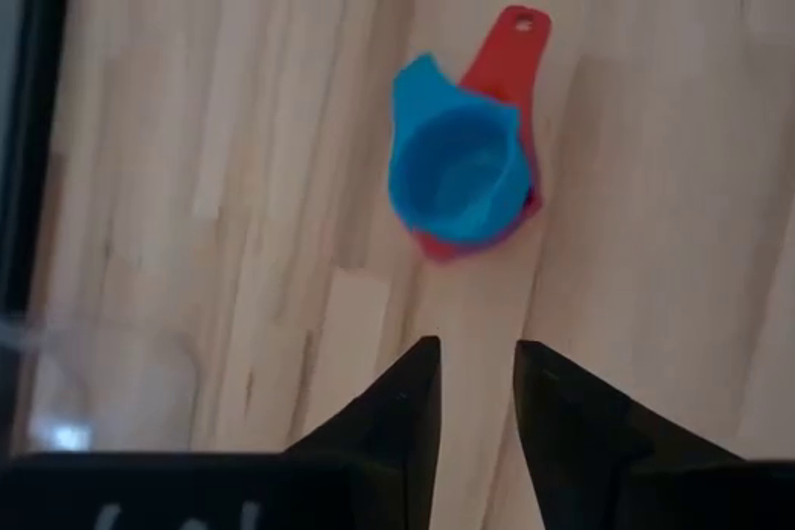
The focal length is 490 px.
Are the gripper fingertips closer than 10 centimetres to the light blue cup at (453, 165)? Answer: No
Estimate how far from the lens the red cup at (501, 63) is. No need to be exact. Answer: 26 centimetres
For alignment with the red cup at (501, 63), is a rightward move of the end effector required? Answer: Yes
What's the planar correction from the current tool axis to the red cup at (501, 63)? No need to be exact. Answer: Right: 2 centimetres, then up: 7 centimetres
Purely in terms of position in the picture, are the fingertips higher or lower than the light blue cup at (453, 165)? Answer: Lower
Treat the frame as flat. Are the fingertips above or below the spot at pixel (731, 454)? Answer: Above
